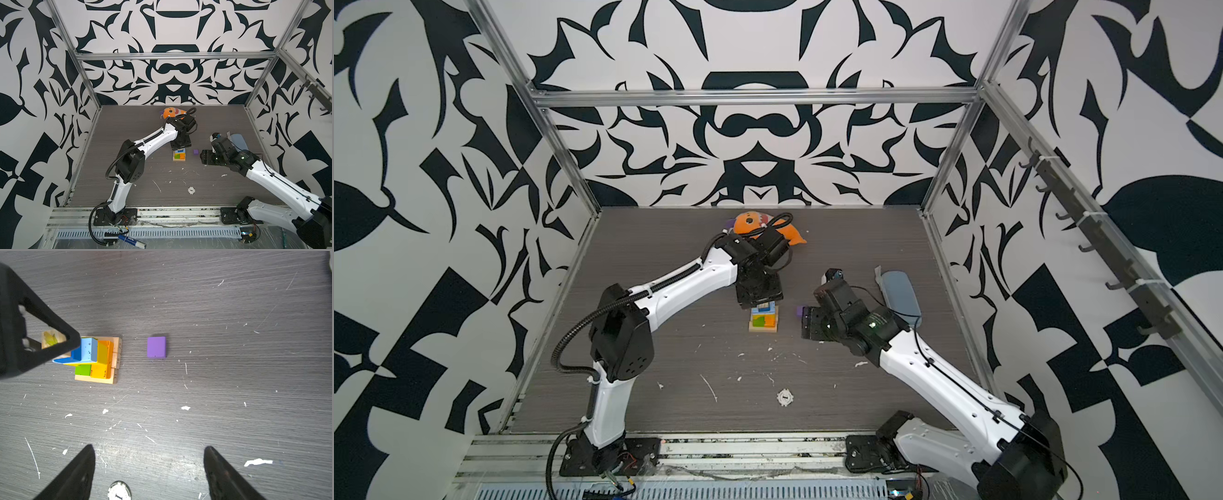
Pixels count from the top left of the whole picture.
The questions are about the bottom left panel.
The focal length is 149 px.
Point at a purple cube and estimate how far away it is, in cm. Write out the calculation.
Pixel: (156, 347)
Edges: (156, 336), (156, 358)
Size in the image = 358 - 336 = 22 px
Real size ≈ 3.4 cm
Distance = focal length * real size / size in the image = 149 * 3.4 / 22 = 23.0 cm
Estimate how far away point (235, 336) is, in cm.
22.2
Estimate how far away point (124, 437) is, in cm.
24.7
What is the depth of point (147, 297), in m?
0.26
